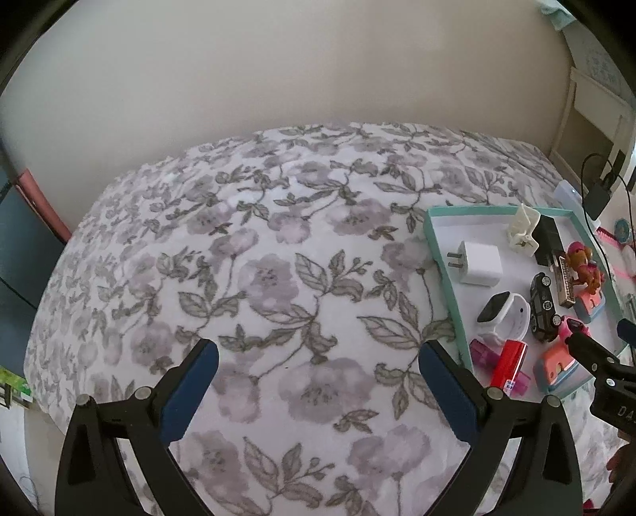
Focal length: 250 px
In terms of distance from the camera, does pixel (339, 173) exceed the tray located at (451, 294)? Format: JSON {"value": true}
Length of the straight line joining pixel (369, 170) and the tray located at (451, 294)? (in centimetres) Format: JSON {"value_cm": 21.4}
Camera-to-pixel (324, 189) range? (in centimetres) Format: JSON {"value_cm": 31.7}
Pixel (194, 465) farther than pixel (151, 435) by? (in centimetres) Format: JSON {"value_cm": 10.7}
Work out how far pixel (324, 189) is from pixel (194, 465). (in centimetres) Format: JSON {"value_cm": 35.8}
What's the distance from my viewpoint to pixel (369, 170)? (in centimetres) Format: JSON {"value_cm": 32.2}
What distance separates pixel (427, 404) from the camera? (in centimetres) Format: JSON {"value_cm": 16.6}
